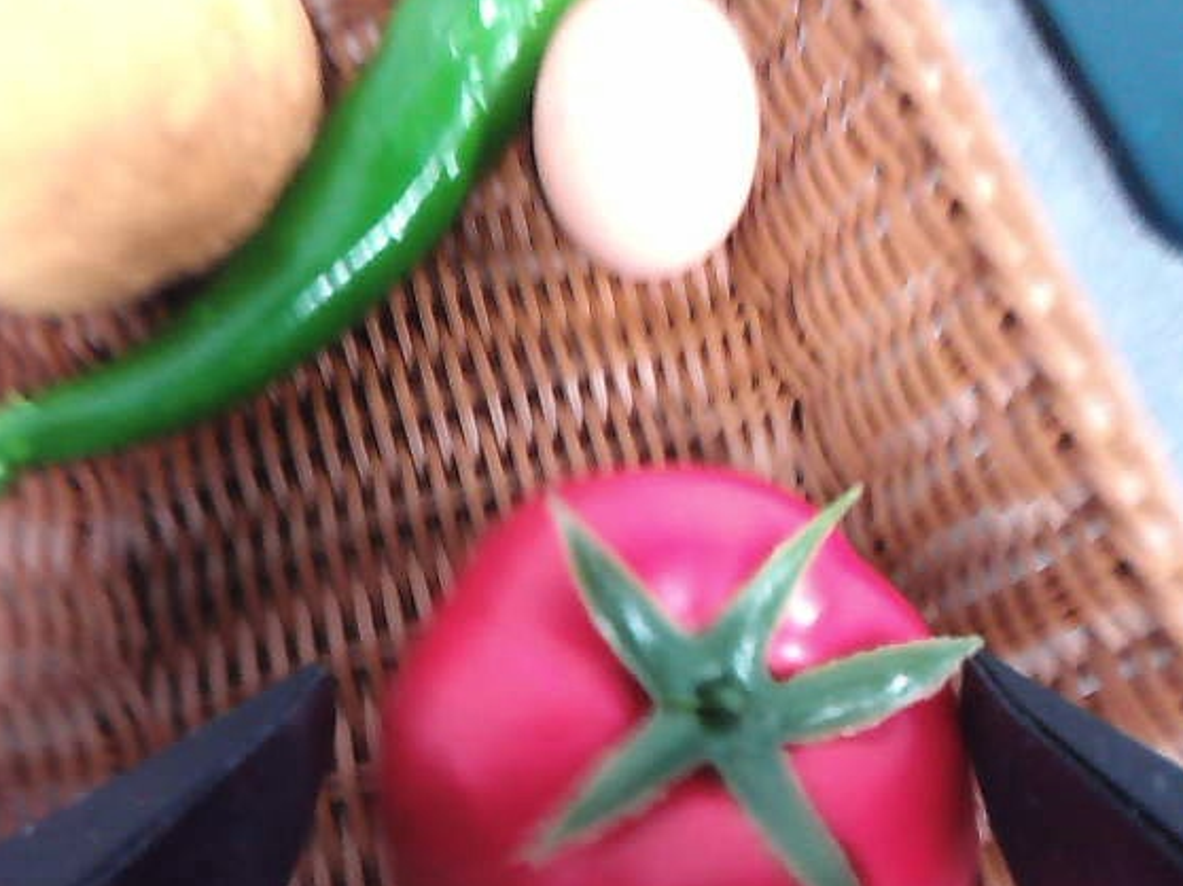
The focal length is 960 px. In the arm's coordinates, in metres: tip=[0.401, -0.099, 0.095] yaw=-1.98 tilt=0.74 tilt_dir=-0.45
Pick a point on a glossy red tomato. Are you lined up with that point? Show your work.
Glossy red tomato: at (679, 730)
Where the gripper would land, going straight down: (659, 685)
Gap right in the image ≈ 0.001 m
Gap up in the image ≈ -0.007 m
Image right, in the arm's axes = (cos(yaw), sin(yaw)) = (cos(-1.98), sin(-1.98)) = (-0.398, -0.917)
Image up, in the arm's axes = (-sin(yaw), cos(yaw)) = (0.917, -0.398)
Move = gap right × image right + gap up × image up = 0.001 × (-0.398, -0.917) + (-0.007) × (0.917, -0.398) = (-0.007, 0.002) m
New position = tip + move = (0.401, -0.099) + (-0.007, 0.002) = (0.394, -0.097) m
Length of the move = √((-0.007)² + 0.002²) = 0.007 m
Lined up (within 0.02 m)? 0.007 < 0.02, so yes
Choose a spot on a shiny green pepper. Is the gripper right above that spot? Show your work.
Shiny green pepper: at (319, 219)
Where the gripper would land, going straight down: (659, 685)
Gap right in the image ≈ -0.062 m
Gap up in the image ≈ 0.091 m
Image right, in the arm's axes = (cos(yaw), sin(yaw)) = (cos(-1.98), sin(-1.98)) = (-0.398, -0.917)
Image up, in the arm's axes = (-sin(yaw), cos(yaw)) = (0.917, -0.398)
Move = gap right × image right + gap up × image up = -0.062 × (-0.398, -0.917) + 0.091 × (0.917, -0.398) = (0.108, 0.021) m
New position = tip + move = (0.401, -0.099) + (0.108, 0.021) = (0.509, -0.078) m
Length of the move = √(0.108² + 0.021²) = 0.110 m
Lined up (within 0.02 m)? 0.110 ≥ 0.02, so no
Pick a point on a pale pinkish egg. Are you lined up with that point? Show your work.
Pale pinkish egg: at (649, 119)
Where the gripper would land, going straight down: (659, 685)
Gap right in the image ≈ -0.001 m
Gap up in the image ≈ 0.104 m
Image right, in the arm's axes = (cos(yaw), sin(yaw)) = (cos(-1.98), sin(-1.98)) = (-0.398, -0.917)
Image up, in the arm's axes = (-sin(yaw), cos(yaw)) = (0.917, -0.398)
Move = gap right × image right + gap up × image up = -0.001 × (-0.398, -0.917) + 0.104 × (0.917, -0.398) = (0.096, -0.040) m
New position = tip + move = (0.401, -0.099) + (0.096, -0.040) = (0.497, -0.139) m
Length of the move = √(0.096² + (-0.040)²) = 0.104 m
Lined up (within 0.02 m)? 0.104 ≥ 0.02, so no
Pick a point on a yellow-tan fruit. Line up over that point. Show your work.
Yellow-tan fruit: at (115, 115)
Where the gripper would land, going straight down: (659, 685)
Gap right in the image ≈ -0.080 m
Gap up in the image ≈ 0.082 m
Image right, in the arm's axes = (cos(yaw), sin(yaw)) = (cos(-1.98), sin(-1.98)) = (-0.398, -0.917)
Image up, in the arm's axes = (-sin(yaw), cos(yaw)) = (0.917, -0.398)
Move = gap right × image right + gap up × image up = -0.080 × (-0.398, -0.917) + 0.082 × (0.917, -0.398) = (0.107, 0.041) m
New position = tip + move = (0.401, -0.099) + (0.107, 0.041) = (0.508, -0.058) m
Length of the move = √(0.107² + 0.041²) = 0.115 m
Lined up before moving (within 0.02 m)? 0.115 ≥ 0.02, so no
